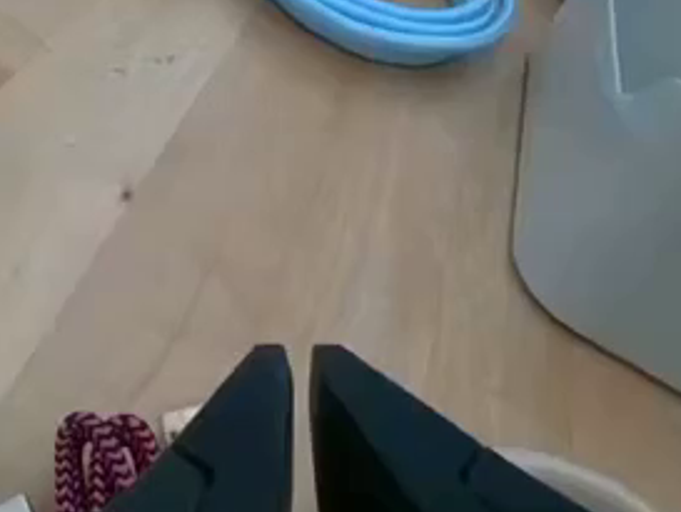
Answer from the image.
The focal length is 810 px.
Prompt: Which sits further from the lens, pixel (427, 510) or pixel (609, 103)?
Response: Between pixel (609, 103) and pixel (427, 510), the object deeper in the scene is pixel (609, 103).

Prompt: Where along the depth axis is pixel (400, 260), counting from the camera? Round it.
Response: Pixel (400, 260) appears at a camera distance of 25 centimetres.

Prompt: What depth does the camera see pixel (512, 101) at? Round it.
Response: From where the picture was taken, pixel (512, 101) is about 35 centimetres away.

Prompt: Tell me the distance from the camera to pixel (355, 418). Round it.
Response: Pixel (355, 418) has a depth from the camera of 8 centimetres.

Prompt: Depth reading at pixel (357, 83)? Round it.
Response: The photo places pixel (357, 83) at a depth of 30 centimetres.

Prompt: What distance separates pixel (93, 338) from the camera? Round it.
Response: The distance between the lens and pixel (93, 338) is 18 centimetres.

